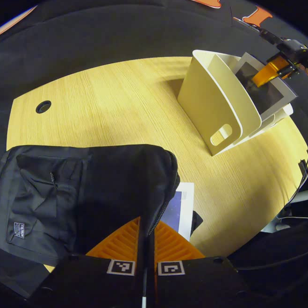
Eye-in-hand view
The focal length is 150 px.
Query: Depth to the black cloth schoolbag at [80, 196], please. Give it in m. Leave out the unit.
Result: 0.245
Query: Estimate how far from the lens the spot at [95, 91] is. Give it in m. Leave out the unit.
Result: 0.396
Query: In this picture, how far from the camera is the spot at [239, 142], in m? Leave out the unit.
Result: 0.382
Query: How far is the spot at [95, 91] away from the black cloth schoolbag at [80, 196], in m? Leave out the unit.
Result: 0.347
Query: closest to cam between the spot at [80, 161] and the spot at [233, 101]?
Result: spot at [80, 161]
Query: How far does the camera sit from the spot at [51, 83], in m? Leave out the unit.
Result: 0.393
